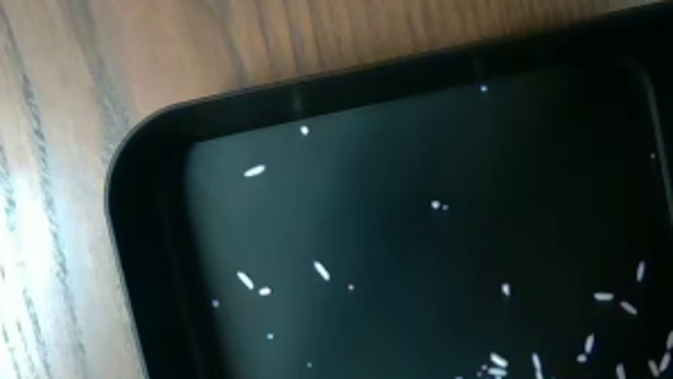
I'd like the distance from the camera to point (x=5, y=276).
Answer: 23.2 cm
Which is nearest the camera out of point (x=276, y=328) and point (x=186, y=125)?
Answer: Point (x=186, y=125)
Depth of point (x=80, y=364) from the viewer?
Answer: 23.7 cm
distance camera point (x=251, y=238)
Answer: 23.6 cm
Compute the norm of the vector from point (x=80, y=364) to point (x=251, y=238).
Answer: 7.0 cm
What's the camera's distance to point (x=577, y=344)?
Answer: 25.2 cm
